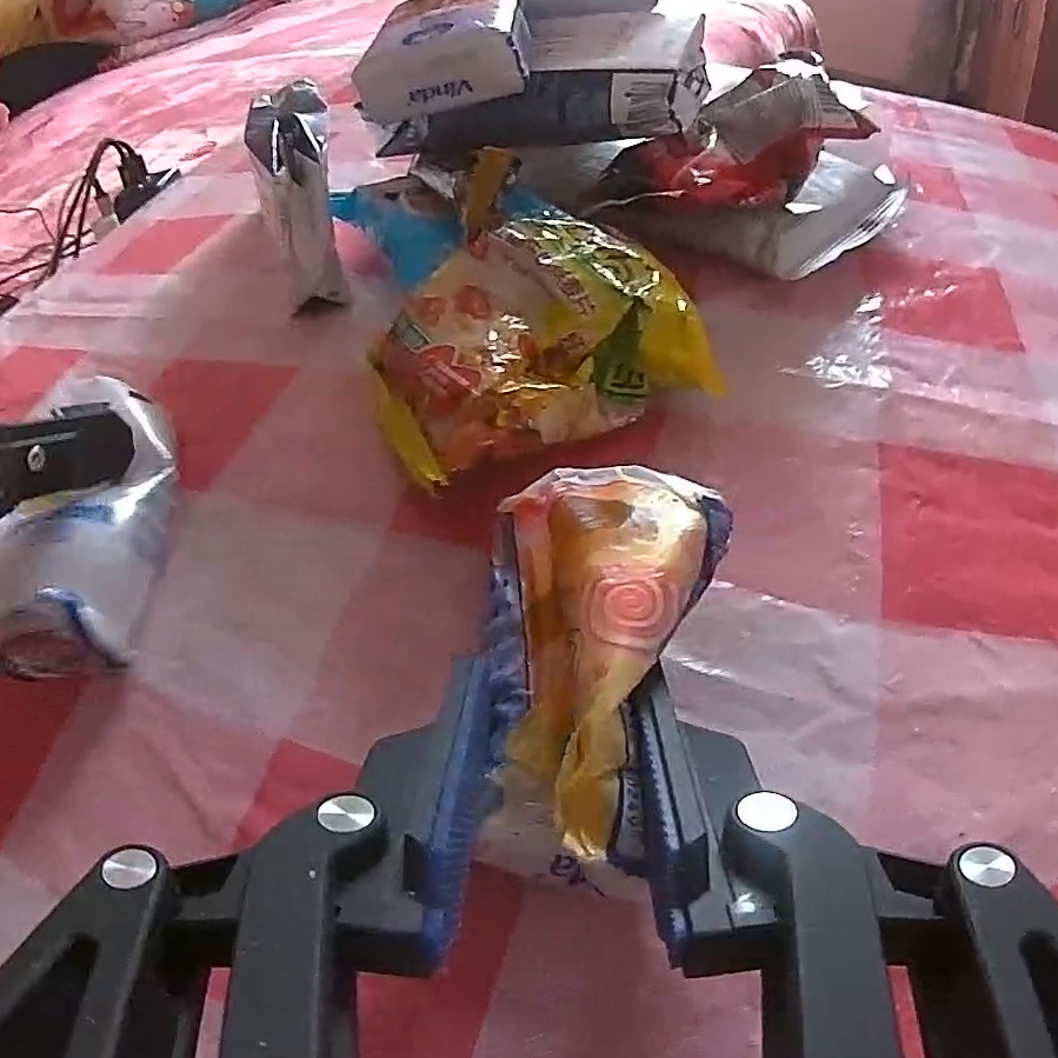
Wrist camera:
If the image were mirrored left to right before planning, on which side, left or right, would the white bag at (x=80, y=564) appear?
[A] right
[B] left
A
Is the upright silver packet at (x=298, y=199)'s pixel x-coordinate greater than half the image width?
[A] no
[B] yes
A
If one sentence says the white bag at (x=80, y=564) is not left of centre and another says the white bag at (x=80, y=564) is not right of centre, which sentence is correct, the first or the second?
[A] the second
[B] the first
A
